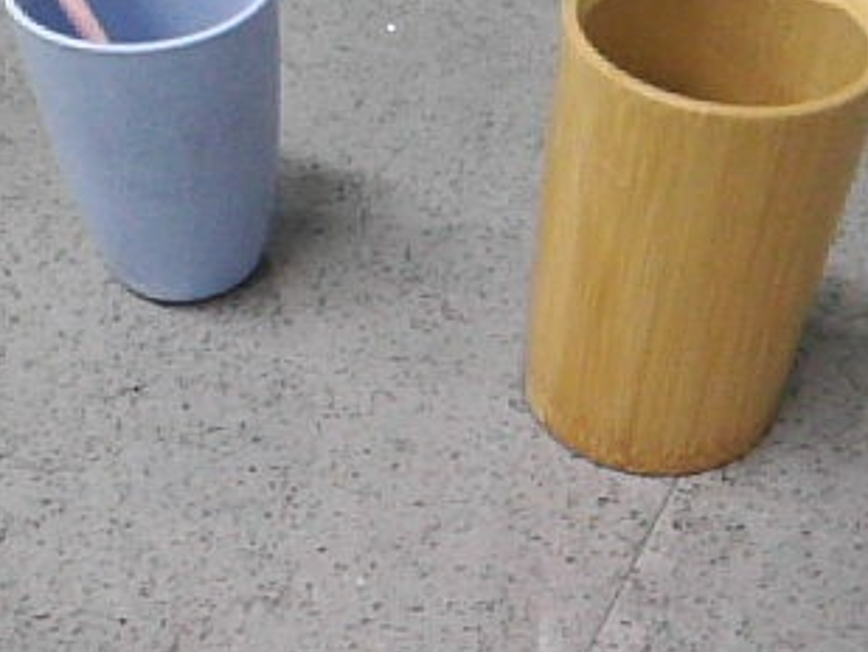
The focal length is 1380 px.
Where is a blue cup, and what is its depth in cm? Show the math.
Pixel: (172, 94)
Edges: (40, 108), (276, 102)
Apparent span = √((276 − 40)² + (108 − 102)²) = 236 px
Physical span ≈ 6.9 cm
Depth = focal length × physical span ÷ apparent span = 1380 × 6.9 ÷ 236 = 40.3 cm
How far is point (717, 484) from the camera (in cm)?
41.4
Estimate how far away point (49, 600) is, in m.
0.385
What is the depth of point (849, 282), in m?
0.475
